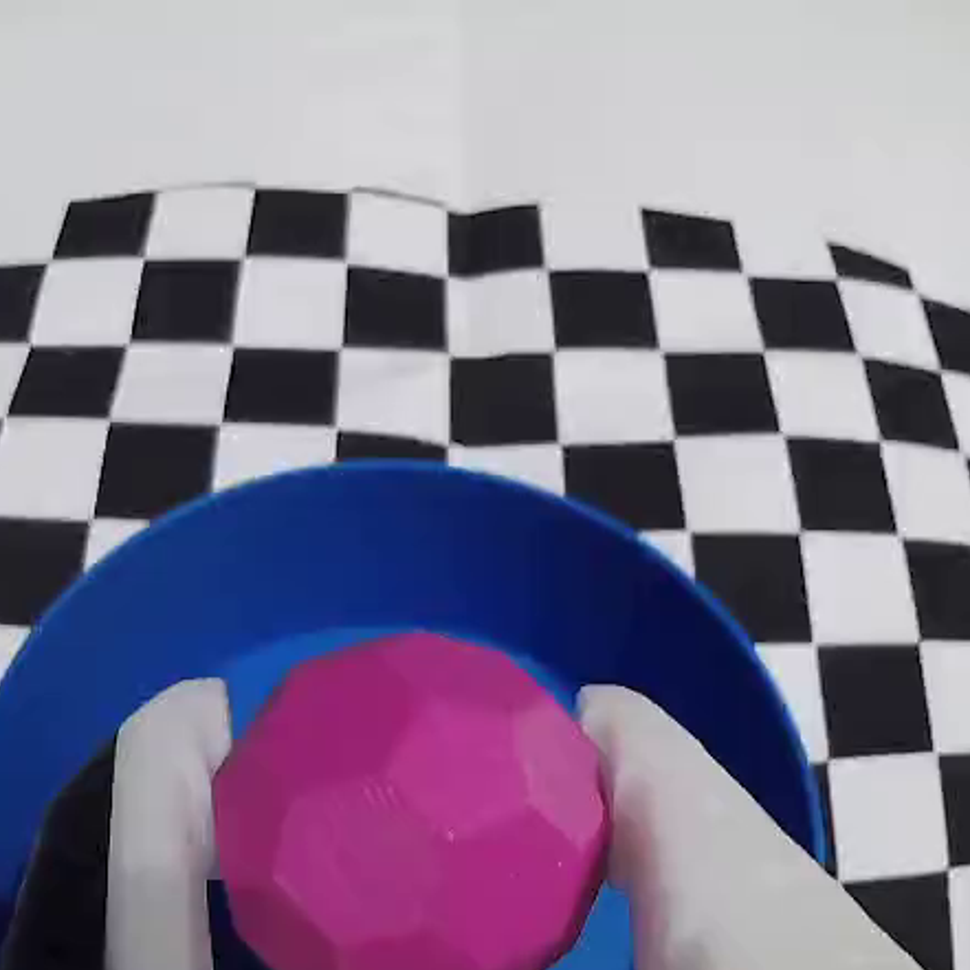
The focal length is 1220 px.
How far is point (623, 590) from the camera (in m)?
0.16
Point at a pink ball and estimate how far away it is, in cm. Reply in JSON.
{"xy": [410, 797], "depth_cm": 9.3}
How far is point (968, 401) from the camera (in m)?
0.23
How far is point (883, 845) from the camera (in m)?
0.17
